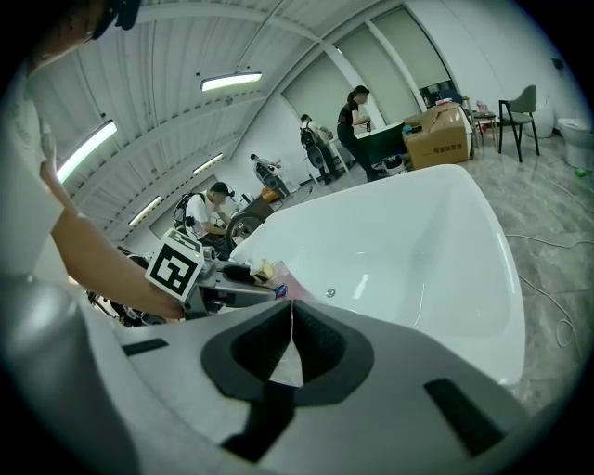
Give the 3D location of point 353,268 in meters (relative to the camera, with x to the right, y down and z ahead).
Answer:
(0.399, 0.246, 0.919)

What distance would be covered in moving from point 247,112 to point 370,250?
466.4cm

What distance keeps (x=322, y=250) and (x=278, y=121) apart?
383.2 centimetres

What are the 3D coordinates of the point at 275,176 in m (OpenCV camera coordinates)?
(-0.579, -1.594, 3.763)

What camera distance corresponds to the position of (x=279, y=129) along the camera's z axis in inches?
132.15

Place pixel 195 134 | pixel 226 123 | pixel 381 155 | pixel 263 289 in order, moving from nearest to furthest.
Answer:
pixel 263 289
pixel 381 155
pixel 195 134
pixel 226 123

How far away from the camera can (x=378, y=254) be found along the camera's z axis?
831mm

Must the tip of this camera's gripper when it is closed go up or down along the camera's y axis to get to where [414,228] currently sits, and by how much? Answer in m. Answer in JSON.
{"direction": "up", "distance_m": 0.077}

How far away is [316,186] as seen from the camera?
135.56 inches

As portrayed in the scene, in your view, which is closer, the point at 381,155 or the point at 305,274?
the point at 305,274

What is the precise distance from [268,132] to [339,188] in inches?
114.40

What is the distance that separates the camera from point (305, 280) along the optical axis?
3.629 feet

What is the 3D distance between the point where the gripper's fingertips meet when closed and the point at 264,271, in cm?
13.1

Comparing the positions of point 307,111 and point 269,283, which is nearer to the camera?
point 269,283

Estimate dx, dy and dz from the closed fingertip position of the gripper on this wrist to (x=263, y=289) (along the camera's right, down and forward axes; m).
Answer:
(-0.044, 0.036, 0.102)

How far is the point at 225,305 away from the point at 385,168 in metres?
2.331

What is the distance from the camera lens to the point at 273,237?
1.280 metres

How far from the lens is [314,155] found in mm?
2786

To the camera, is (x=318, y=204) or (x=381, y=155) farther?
(x=381, y=155)

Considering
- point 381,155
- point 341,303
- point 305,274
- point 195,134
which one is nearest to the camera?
point 341,303

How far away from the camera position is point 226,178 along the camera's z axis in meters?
4.459

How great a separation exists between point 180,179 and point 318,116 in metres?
4.402

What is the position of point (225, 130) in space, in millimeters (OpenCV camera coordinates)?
(-2086, -3084, 3381)

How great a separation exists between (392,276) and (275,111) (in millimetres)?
4351

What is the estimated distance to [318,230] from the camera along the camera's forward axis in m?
1.089

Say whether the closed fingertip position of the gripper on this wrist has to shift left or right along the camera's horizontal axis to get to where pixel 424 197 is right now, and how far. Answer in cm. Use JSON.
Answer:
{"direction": "right", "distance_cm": 61.9}

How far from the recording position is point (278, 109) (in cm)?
292.9
